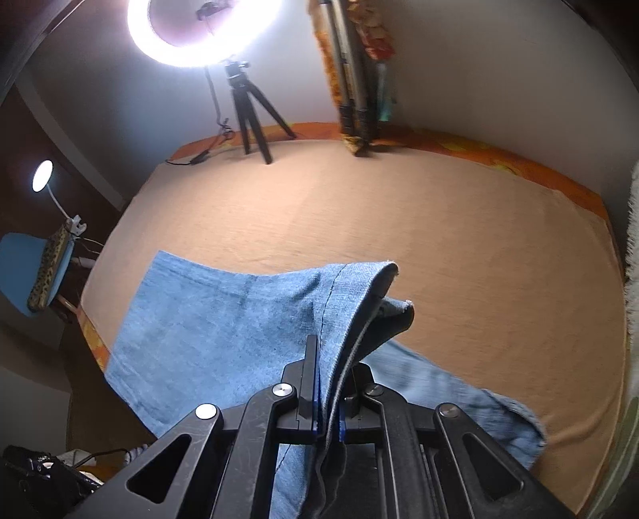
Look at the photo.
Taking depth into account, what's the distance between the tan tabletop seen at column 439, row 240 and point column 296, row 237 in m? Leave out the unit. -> 0.201
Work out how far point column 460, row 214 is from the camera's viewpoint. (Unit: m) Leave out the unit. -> 0.316
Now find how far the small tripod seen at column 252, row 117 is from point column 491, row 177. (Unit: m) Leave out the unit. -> 0.446
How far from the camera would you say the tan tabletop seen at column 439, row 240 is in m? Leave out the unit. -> 0.305
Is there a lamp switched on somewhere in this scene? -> Yes, there is.
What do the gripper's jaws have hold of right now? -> They are pinching a fold of blue denim fabric.
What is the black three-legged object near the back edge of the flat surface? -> It is a small tripod.
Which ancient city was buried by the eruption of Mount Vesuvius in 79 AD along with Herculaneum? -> The Roman city of Pompeii was buried in that eruption.
